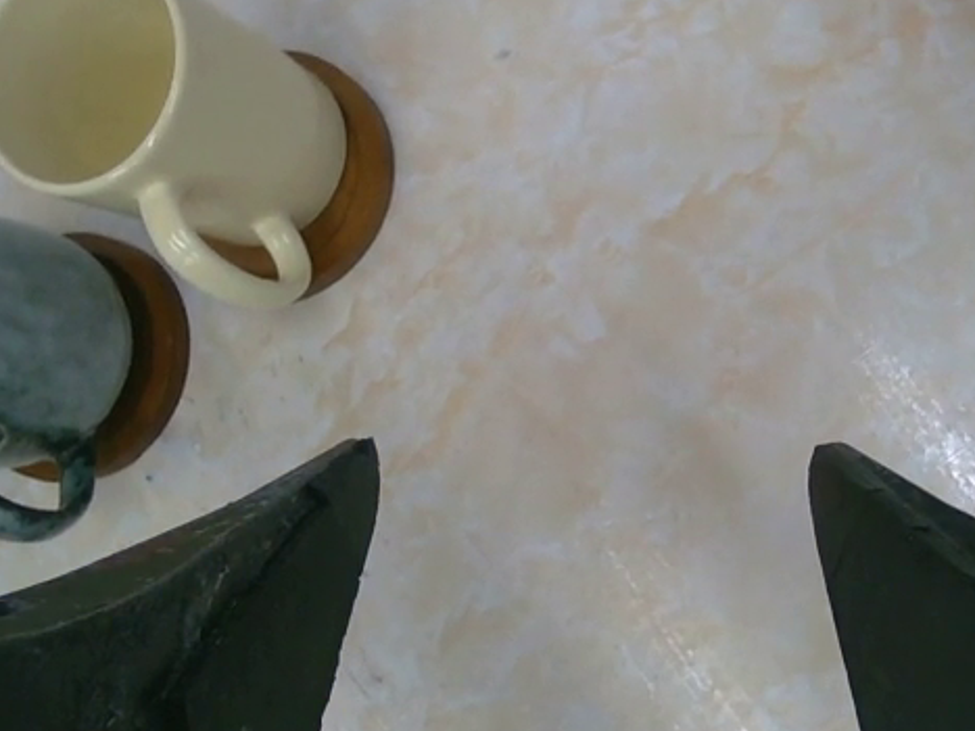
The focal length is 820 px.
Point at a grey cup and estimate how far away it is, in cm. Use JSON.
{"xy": [19, 343], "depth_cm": 28.3}
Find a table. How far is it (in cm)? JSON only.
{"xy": [677, 207], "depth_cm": 31.8}
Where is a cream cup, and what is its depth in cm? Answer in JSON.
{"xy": [145, 92], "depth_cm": 29.4}
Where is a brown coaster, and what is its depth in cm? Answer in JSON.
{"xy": [358, 166], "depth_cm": 33.6}
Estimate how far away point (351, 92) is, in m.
0.342
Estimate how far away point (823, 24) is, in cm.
31.6
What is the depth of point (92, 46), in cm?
27.7
